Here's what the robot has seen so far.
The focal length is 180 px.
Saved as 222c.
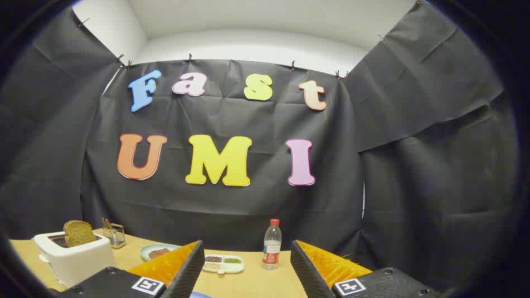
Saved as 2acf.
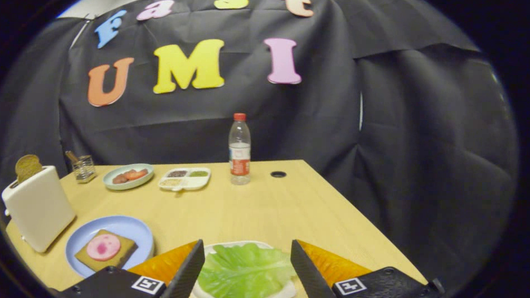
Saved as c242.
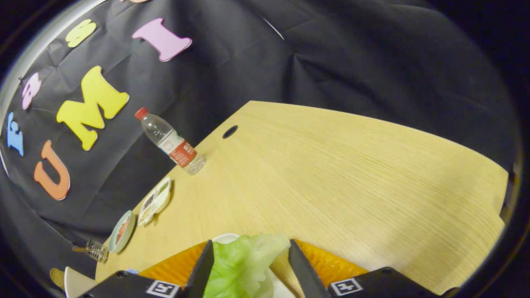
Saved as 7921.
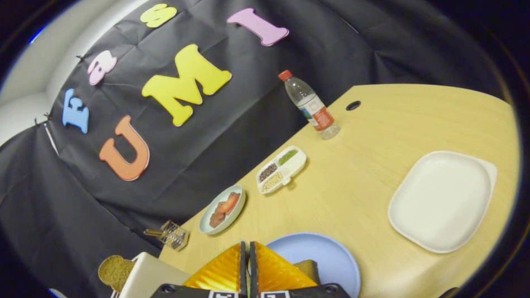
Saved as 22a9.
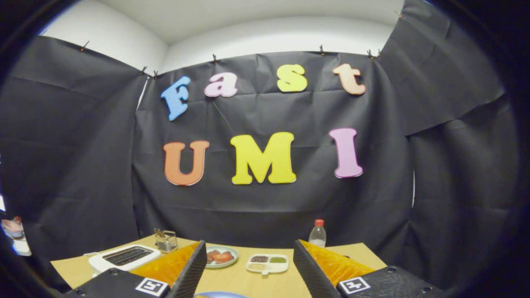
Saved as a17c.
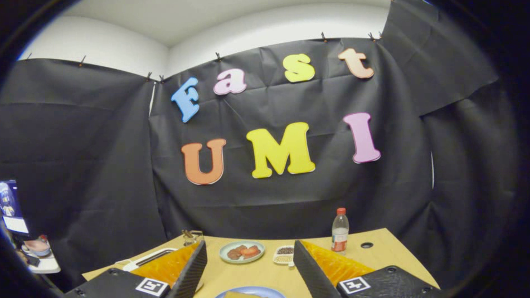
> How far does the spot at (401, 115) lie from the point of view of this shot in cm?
Roughly 83.7cm.
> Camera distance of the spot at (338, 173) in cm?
Roughly 90.1cm.
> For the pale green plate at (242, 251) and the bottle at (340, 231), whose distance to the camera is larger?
The pale green plate.
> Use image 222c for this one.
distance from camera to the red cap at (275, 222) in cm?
Roughly 56.4cm.
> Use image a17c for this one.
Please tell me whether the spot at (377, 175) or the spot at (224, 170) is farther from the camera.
The spot at (224, 170).
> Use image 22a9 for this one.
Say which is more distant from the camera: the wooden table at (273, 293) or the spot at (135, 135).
The spot at (135, 135).
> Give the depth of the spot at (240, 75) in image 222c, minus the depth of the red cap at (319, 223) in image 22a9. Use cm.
62.8cm.
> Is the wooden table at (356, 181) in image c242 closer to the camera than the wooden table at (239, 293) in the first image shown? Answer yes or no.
Yes.
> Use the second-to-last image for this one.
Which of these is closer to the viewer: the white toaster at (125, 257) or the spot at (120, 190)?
The white toaster at (125, 257).
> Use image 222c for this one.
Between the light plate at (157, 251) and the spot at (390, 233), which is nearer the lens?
The light plate at (157, 251).
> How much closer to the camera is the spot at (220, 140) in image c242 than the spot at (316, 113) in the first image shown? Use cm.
69.8cm.
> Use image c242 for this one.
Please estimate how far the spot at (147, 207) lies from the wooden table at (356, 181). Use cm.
Roughly 53.7cm.
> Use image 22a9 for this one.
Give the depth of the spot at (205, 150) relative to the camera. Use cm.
Roughly 102.5cm.
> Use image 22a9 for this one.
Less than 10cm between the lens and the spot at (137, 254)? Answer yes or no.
No.
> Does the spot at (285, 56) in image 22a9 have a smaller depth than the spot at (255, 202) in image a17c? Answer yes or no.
No.
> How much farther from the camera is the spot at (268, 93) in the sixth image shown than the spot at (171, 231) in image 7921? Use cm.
55.4cm.
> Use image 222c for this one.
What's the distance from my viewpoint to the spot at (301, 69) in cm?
Roughly 132.9cm.
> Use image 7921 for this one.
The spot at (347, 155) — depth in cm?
Roughly 36.3cm.
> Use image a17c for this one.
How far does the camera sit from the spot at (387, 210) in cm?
Roughly 80.1cm.
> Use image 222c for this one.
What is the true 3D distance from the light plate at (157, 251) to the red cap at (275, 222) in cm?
Roughly 49.4cm.
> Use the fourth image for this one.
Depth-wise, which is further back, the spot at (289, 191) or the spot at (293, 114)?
The spot at (293, 114).
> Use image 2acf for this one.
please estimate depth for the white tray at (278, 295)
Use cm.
Roughly 15.0cm.
